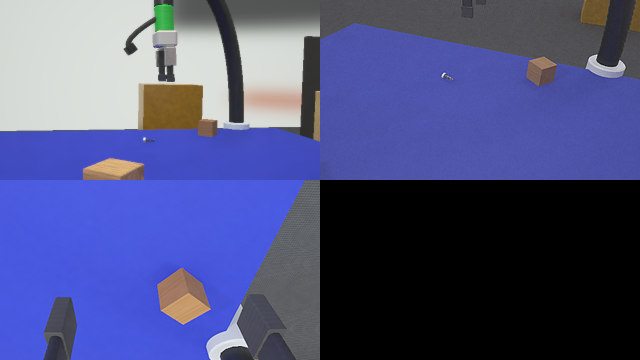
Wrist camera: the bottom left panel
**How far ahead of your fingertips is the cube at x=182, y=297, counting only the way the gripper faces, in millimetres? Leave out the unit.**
124

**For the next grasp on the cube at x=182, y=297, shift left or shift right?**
right

